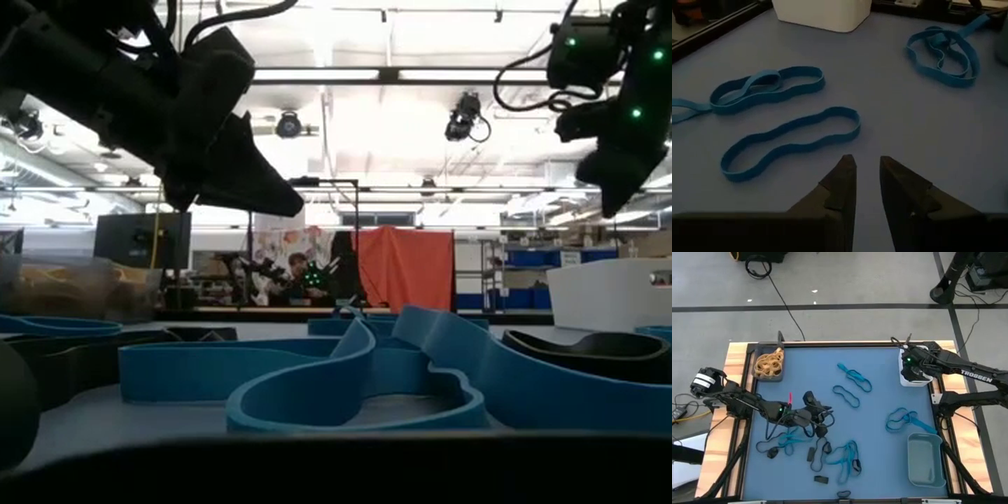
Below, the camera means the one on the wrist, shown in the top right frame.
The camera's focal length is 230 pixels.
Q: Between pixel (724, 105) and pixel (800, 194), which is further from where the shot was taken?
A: pixel (724, 105)
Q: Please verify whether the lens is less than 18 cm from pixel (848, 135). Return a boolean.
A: false
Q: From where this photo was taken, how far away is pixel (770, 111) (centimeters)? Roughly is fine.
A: 29 cm
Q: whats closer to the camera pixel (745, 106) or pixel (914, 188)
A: pixel (914, 188)
